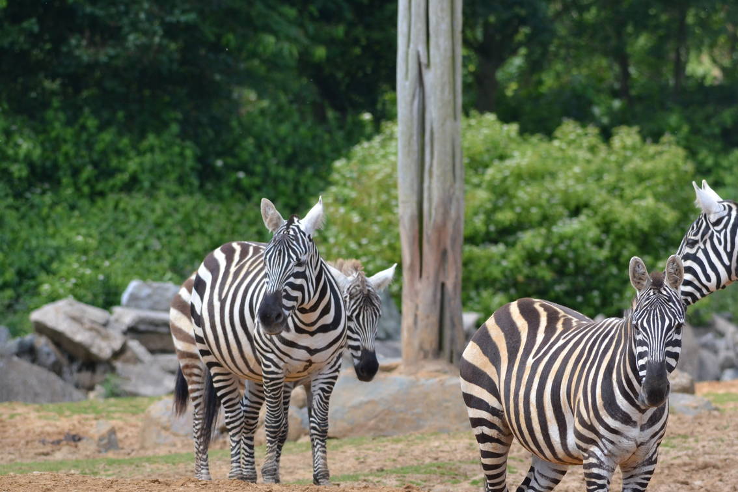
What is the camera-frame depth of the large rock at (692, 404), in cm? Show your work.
Edge pixels: (669, 402), (716, 408)
Real span across the line of sight ≈ 28.4 cm
Apparent span = sqrt((716 - 669)^2 + (408 - 402)^2) = 47 px
Focal length ≈ 10780 px
Distance from the camera = focal length * real span / apparent span = 10780 * 28.4 / 47 = 6513.9 cm
